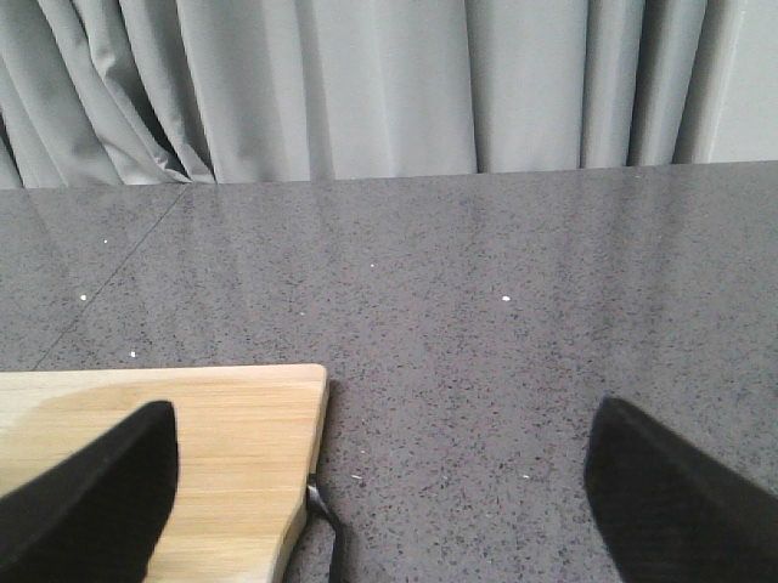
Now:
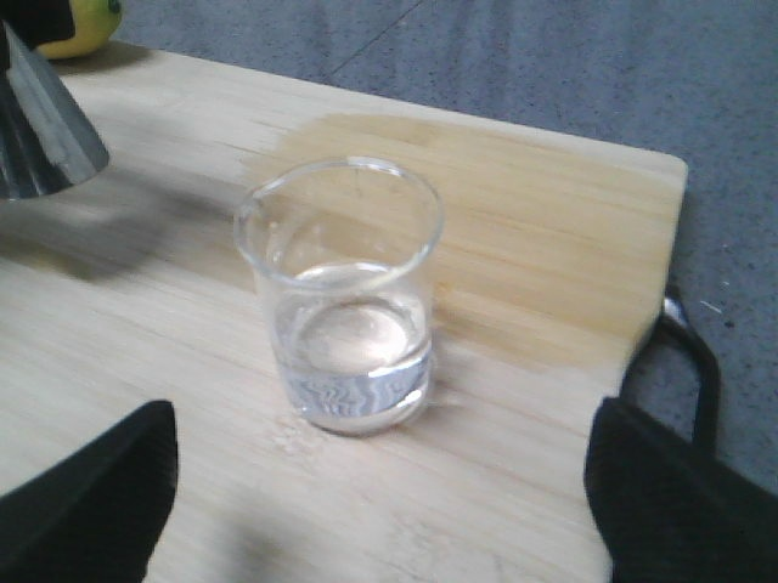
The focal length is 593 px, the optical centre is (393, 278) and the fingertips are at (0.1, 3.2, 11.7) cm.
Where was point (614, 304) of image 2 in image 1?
[270, 507]
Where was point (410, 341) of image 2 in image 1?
out of view
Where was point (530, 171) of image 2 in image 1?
[212, 408]
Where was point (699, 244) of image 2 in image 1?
[345, 425]
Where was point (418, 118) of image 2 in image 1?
[122, 383]
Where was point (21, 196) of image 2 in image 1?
out of view
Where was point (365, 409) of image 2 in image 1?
out of view
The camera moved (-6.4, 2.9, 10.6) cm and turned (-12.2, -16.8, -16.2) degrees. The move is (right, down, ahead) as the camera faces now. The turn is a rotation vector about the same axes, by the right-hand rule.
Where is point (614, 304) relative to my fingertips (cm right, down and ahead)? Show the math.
Same point in image 1: (270, 507)
Lens distortion: small
With the camera's turn undone = (270, 507) rotated by (12.2, 16.8, 16.2) degrees = (409, 352)
Disparity in x = 409 − 614 = -205 px
Pixels from centre = 409 − 393 = 16 px
Depth = (focal length × move right − pixels from centre × move ahead) / disparity = (593 × (-6.4) − 16 × 10.6) / (-205) = (-3795.2 − 169.6) / (-205) = -3964.8 / (-205) = 19.3 cm
Right of the camera = (x − centre x) × depth / focal length = (614 − 393) × 19.3 / 593 = 7.2 cm
Down from the camera = (y − centre y) × depth / focal length = (304 − 278) × 19.3 / 593 = 0.8 cm
From the fingertips = (right, down, depth) − fingertips = (7.2, 0.8, 19.3) − (0.1, 3.2, 11.7) = (7.1, -2.4, 7.6) cm
Would the fingertips close on that exact spot? no
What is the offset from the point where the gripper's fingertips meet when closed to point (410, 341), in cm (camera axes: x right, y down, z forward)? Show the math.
Same point in image 1: out of view, so can't triangulate
Depth ≈ 16.0 cm
Right of the camera = (x − centre x) × depth / focal length = (410 − 393) × 16.0 / 593 = 0.5 cm
Down from the camera = (y − centre y) × depth / focal length = (341 − 278) × 16.0 / 593 = 1.7 cm
From the fingertips = (right, down, depth) − fingertips = (0.5, 1.7, 16.0) − (0.1, 3.2, 11.7) = (0.4, -1.5, 4.3) cm
Would the fingertips close on that exact spot? no
